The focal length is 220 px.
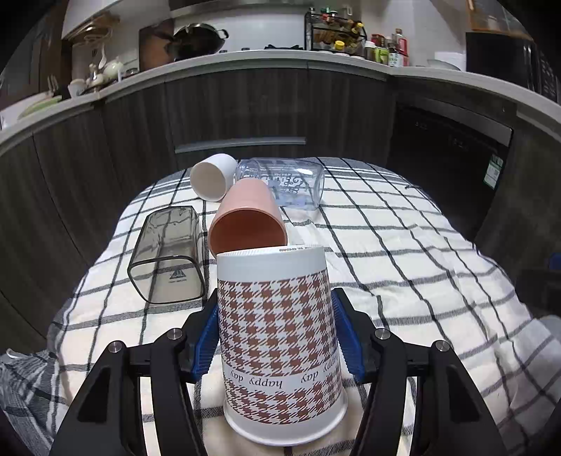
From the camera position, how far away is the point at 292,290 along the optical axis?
0.251 feet

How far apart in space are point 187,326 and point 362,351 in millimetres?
71

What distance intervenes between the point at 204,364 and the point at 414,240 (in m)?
0.289

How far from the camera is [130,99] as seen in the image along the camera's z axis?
2.122ft

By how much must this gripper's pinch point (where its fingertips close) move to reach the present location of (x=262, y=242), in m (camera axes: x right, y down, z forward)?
(-0.016, -0.030, 0.087)

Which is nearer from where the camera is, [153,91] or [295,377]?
[295,377]

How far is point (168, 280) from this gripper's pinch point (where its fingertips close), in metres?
0.138

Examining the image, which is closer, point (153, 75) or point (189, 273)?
point (189, 273)

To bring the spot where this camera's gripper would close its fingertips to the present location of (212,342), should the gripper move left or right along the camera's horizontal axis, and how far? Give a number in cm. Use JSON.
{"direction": "left", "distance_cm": 2.9}

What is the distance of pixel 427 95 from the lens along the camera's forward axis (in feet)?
1.645

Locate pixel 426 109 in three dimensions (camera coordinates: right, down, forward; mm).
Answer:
(535, -464, 533)

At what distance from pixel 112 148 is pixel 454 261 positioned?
4.270ft

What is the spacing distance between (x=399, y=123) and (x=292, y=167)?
0.789 metres

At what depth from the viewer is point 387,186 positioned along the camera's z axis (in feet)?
1.257

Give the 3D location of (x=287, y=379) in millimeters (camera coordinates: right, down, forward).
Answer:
(4, 55, 71)

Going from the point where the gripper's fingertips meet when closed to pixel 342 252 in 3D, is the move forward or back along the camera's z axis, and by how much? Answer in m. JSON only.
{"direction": "forward", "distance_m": 0.112}

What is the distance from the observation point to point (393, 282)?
0.662 ft

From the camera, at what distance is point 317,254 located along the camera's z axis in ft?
0.283

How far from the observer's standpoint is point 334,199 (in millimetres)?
338

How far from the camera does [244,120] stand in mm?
799

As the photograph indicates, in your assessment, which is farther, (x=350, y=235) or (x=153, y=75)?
(x=153, y=75)

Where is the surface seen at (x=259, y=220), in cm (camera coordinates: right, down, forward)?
(-1.8, -1.7, 21.0)

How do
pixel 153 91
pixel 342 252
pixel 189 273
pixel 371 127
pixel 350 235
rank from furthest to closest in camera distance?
pixel 371 127 → pixel 153 91 → pixel 350 235 → pixel 342 252 → pixel 189 273

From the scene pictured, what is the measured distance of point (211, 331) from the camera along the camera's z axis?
0.085m

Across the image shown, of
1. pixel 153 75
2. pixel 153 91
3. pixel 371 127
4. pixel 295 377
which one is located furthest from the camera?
pixel 371 127

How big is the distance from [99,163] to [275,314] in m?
1.133

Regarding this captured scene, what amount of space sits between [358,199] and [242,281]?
1.022ft
